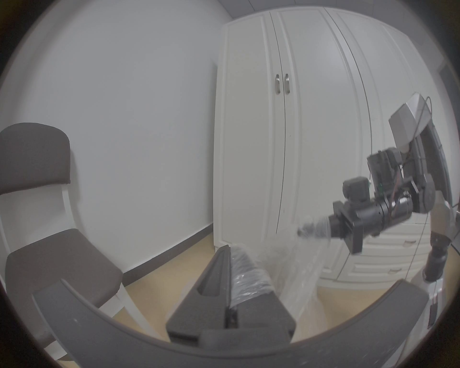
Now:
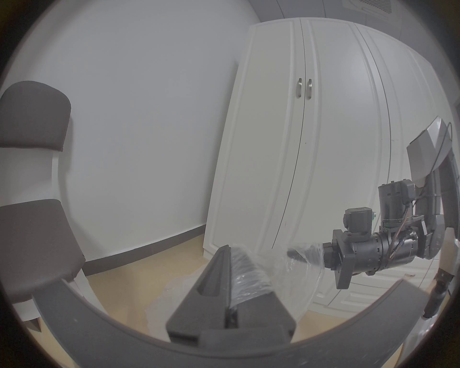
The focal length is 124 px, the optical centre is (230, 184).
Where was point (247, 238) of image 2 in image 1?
[252, 229]
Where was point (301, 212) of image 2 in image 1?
[296, 199]
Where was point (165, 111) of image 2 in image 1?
[156, 127]
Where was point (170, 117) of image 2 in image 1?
[162, 131]
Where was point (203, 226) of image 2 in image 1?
[211, 225]
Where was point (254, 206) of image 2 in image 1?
[253, 200]
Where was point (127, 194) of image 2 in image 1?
[137, 210]
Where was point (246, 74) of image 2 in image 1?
[225, 77]
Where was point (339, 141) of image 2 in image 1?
[321, 130]
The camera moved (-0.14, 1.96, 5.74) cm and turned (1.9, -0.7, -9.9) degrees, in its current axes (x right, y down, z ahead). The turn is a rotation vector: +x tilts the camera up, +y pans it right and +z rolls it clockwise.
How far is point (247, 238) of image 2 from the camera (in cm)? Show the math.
Match in image 1: (252, 229)
Lens distortion: small
With the camera's turn undone = (252, 229) rotated by (-1.9, 0.7, 9.9) degrees = (245, 237)
Disparity in x = 245 - 247 = -2 px, too small to triangulate
Depth by eye: about 58.2 cm
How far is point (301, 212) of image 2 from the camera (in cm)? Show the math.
Match in image 1: (296, 199)
Lens distortion: too large to triangulate
Depth by eye: about 45.3 cm
